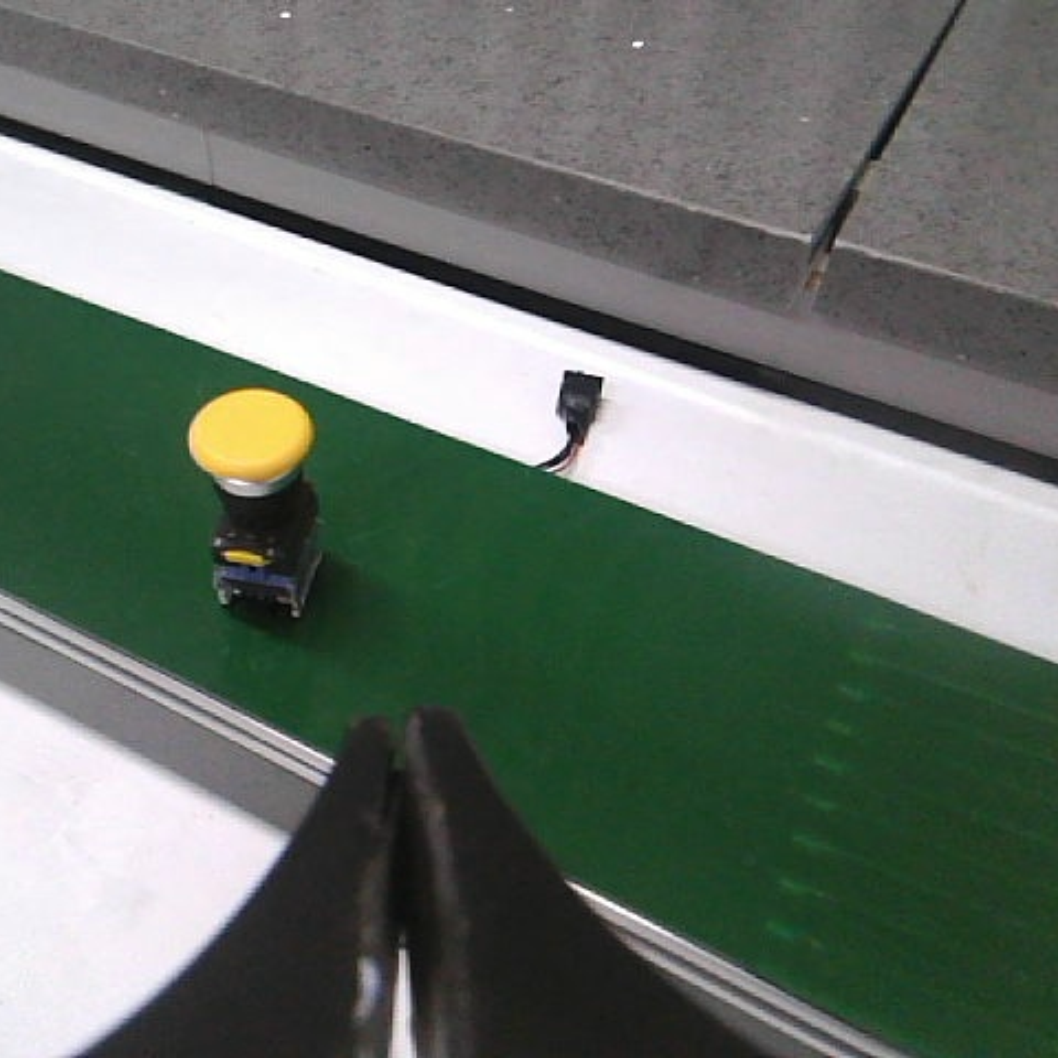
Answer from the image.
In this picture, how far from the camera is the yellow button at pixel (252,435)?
~32.2 cm.
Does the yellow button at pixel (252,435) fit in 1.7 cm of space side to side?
Nope.
